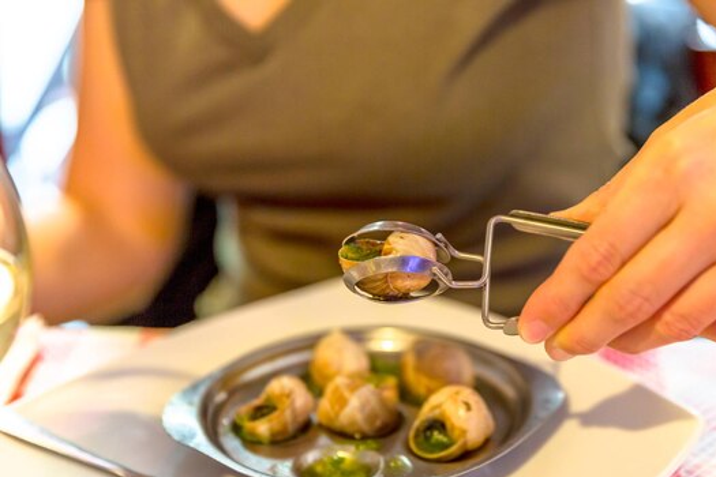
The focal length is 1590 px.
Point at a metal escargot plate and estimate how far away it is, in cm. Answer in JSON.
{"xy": [386, 453], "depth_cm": 65.3}
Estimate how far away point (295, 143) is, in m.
0.885
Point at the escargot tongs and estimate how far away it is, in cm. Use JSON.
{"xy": [449, 254], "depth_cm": 61.7}
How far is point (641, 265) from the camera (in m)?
0.576
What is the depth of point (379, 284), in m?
0.616
